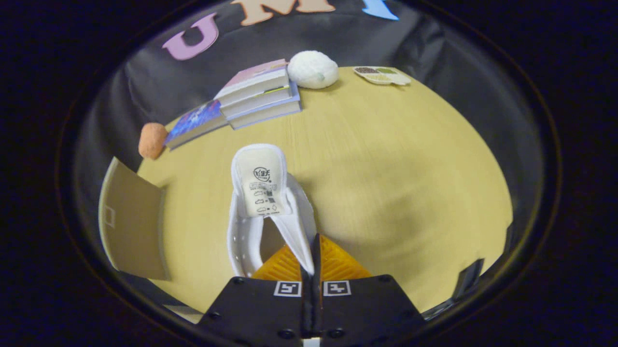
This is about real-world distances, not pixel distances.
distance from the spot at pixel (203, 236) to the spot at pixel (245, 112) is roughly 0.288 m
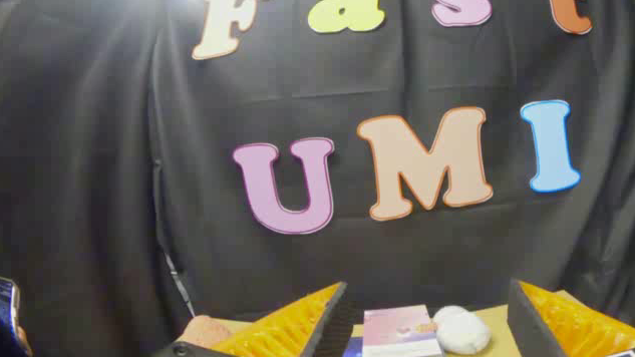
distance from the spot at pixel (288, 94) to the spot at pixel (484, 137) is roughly 0.597 m
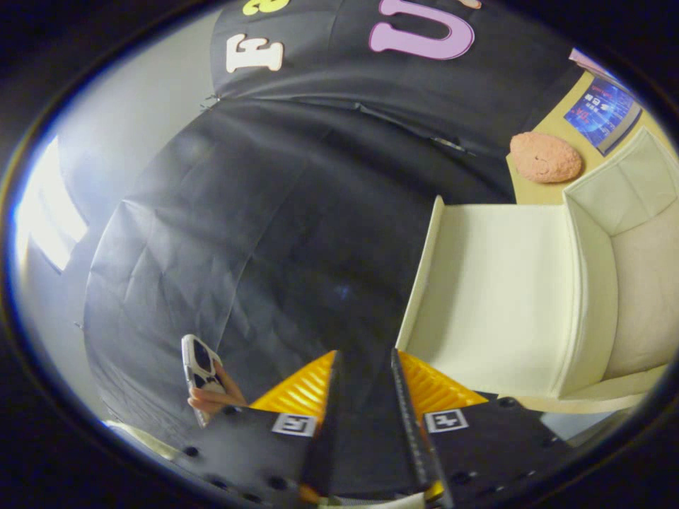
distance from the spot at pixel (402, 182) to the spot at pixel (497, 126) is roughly 0.444 m
